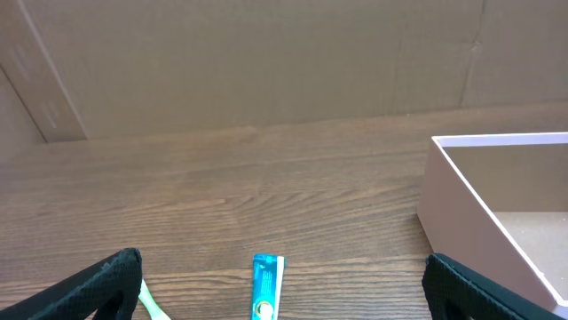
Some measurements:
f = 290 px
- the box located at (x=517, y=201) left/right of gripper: Right
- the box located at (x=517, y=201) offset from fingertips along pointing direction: 20 centimeters
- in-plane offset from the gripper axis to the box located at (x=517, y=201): Right: 27 centimeters, down: 11 centimeters
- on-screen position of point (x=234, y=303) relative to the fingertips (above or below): Below
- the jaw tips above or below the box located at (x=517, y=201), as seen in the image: Below
